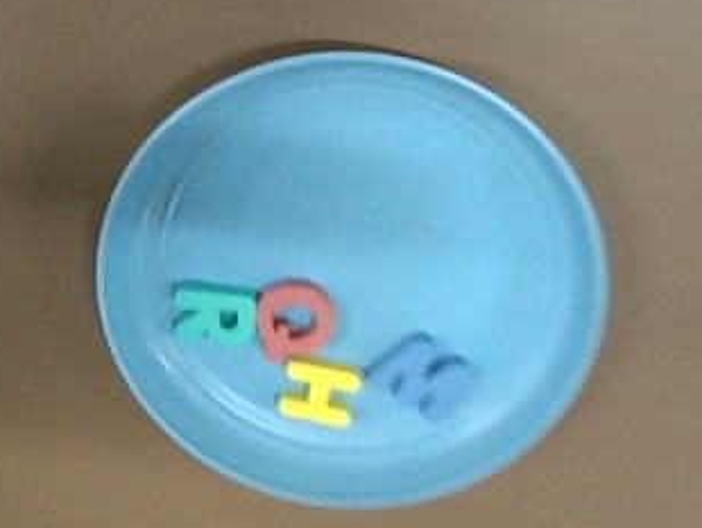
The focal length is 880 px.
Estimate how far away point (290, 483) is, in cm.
38.5
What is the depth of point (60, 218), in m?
0.36
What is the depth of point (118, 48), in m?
0.33
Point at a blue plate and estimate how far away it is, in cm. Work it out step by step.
Position in the image: (370, 177)
Edges: (98, 279), (605, 279)
Size in the image = 605 - 98 = 507 px
Physical size ~ 19.6 cm
Depth = focal length * physical size / size in the image = 880 * 19.6 / 507 = 34.0 cm
